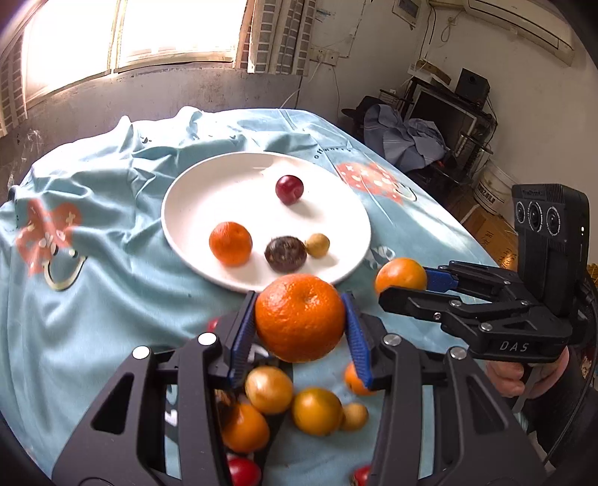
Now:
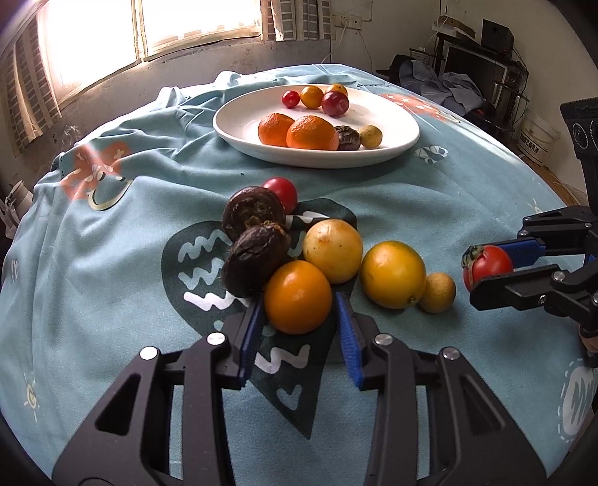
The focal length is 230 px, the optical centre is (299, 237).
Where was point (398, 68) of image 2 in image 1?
[364, 111]
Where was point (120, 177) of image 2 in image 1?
[72, 250]
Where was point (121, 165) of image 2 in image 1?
[73, 237]
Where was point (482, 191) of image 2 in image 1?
hidden
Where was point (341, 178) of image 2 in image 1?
hidden
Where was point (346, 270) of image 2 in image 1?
[279, 410]
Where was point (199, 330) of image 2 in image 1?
[171, 438]
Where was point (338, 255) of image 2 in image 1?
[272, 404]
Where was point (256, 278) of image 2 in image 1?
hidden
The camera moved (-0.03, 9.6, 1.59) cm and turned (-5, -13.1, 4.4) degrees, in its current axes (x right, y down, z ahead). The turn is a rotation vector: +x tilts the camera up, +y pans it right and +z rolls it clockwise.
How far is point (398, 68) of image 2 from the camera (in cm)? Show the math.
Same point in image 1: (364, 111)
Lens distortion: too large to triangulate
Estimated depth ≈ 85.5 cm
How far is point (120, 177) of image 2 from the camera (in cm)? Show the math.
Same point in image 1: (72, 250)
Lens distortion: too large to triangulate
Estimated depth ≈ 22.4 cm
